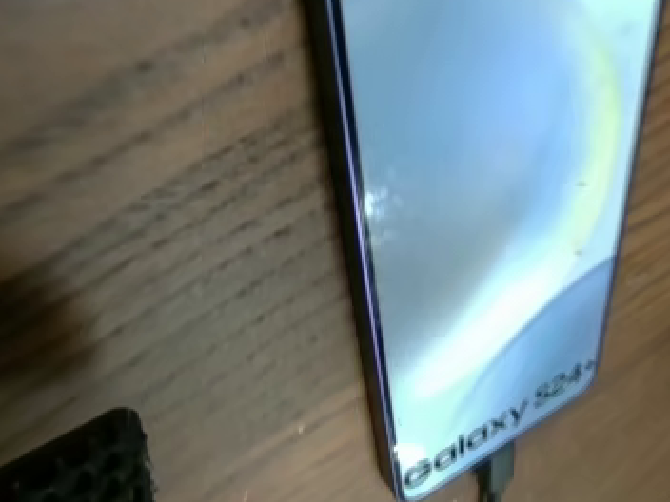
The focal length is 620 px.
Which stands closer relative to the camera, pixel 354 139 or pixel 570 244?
pixel 354 139

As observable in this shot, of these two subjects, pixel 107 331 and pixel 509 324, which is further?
pixel 509 324

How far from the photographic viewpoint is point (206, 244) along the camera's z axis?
11.0 cm

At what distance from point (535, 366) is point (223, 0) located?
0.128 m

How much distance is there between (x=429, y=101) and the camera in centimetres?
10.5

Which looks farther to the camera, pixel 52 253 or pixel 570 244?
pixel 570 244

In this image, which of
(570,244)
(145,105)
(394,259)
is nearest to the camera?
(145,105)

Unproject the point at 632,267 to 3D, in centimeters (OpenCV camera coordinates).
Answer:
(9.5, 0.5, 18.5)

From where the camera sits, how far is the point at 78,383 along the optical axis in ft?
0.371

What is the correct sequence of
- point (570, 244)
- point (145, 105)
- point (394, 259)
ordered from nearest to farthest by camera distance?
point (145, 105) < point (394, 259) < point (570, 244)

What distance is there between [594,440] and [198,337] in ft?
0.624

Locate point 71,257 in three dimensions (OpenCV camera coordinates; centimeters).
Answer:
(-3.9, 0.1, 10.1)

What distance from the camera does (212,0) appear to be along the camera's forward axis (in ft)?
0.294

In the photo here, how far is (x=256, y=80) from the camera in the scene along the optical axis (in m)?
0.098

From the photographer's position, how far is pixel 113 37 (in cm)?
8.7

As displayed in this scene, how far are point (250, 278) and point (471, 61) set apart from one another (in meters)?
0.056

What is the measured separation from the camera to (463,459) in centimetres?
17.6

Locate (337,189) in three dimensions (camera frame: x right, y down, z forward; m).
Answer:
(0.001, -0.011, 0.114)

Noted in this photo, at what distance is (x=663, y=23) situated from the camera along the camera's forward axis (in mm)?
134

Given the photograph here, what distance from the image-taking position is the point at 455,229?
12.6cm

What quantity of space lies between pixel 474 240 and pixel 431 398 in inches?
1.79

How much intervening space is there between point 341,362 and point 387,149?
2.18 inches
